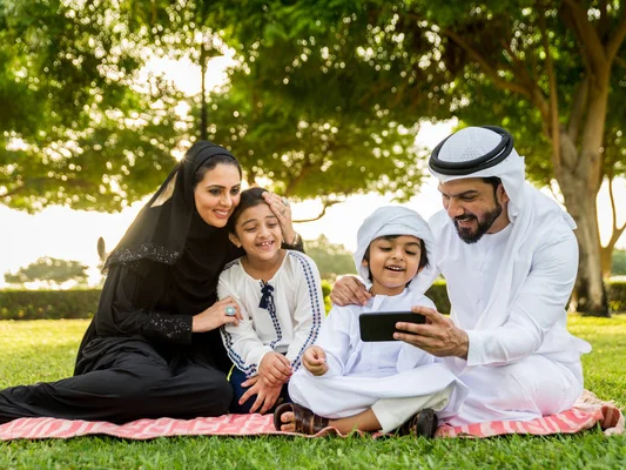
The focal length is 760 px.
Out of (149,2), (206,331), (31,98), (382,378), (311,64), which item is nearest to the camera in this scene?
(382,378)

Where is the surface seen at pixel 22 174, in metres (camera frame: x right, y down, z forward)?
(-9.48, -1.98, 24.89)

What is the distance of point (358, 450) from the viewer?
3532 mm

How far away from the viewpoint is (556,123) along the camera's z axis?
53.1 feet

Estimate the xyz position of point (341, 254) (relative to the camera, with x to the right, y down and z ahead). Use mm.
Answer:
(1414, 972, 37886)

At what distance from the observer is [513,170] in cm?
388

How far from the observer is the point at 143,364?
4.54 meters

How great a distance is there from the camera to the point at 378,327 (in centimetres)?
371

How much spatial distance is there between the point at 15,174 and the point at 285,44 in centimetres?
1285

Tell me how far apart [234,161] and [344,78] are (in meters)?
12.7

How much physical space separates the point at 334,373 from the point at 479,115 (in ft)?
49.3

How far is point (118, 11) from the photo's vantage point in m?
15.5

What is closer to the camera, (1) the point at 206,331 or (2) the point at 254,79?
(1) the point at 206,331

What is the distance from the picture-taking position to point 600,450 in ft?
11.2

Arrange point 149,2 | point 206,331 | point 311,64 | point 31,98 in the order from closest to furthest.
point 206,331 → point 149,2 → point 311,64 → point 31,98

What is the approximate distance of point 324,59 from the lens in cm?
1706

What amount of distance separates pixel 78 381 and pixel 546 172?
26.5m

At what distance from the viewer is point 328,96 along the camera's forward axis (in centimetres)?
1750

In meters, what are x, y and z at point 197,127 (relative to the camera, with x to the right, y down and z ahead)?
(-3.41, -3.19, 22.49)

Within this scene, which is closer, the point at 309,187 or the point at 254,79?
the point at 254,79

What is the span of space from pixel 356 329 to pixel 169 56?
16005 millimetres

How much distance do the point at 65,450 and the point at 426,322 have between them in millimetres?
1922

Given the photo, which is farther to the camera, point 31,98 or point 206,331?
point 31,98
